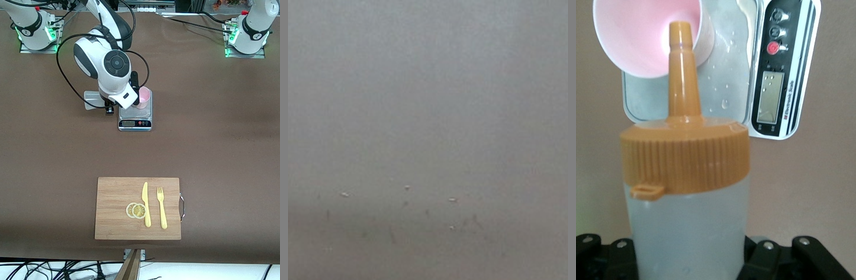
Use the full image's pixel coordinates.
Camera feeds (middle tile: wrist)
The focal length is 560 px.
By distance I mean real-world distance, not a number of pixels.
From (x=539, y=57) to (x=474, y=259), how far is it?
21.4 centimetres

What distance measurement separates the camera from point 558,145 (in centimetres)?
57.8

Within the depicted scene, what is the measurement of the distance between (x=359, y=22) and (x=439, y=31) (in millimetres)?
78

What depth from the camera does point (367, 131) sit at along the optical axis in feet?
1.862

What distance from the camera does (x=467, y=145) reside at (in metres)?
0.574

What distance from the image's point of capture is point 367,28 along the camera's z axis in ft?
1.835

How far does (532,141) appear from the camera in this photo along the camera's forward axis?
1.892ft

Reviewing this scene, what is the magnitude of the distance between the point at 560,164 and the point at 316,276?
0.909ft

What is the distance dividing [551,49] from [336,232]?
283 millimetres

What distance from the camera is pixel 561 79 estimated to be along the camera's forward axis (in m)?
0.573

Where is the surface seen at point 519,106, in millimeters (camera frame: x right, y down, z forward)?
(90, -32, 573)

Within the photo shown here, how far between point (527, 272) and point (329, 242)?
0.690 ft

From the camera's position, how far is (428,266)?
0.581 metres

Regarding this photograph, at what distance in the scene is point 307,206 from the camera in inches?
22.45

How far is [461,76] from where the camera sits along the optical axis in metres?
0.568

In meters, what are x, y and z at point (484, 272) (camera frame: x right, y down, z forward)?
(0.059, 0.139, 0.584)

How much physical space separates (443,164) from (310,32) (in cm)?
18.6

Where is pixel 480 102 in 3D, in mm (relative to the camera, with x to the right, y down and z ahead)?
(51, -36, 571)
